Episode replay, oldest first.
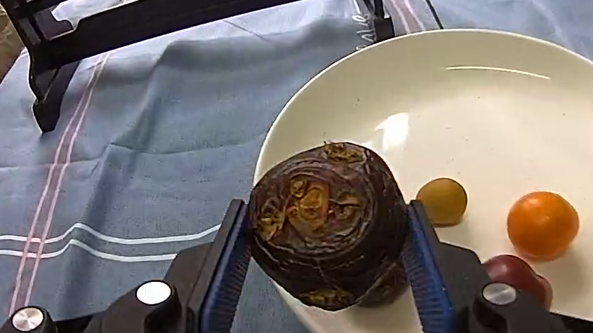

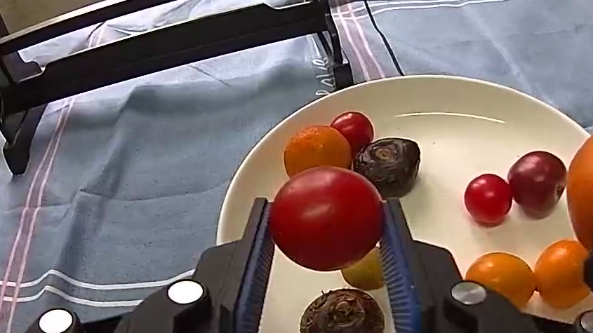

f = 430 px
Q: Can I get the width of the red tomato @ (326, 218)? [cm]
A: approx. 2.9 cm
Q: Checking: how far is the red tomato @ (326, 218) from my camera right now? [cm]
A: approx. 10.4 cm
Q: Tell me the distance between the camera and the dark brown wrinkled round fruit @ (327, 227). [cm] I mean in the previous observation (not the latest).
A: approx. 10.2 cm
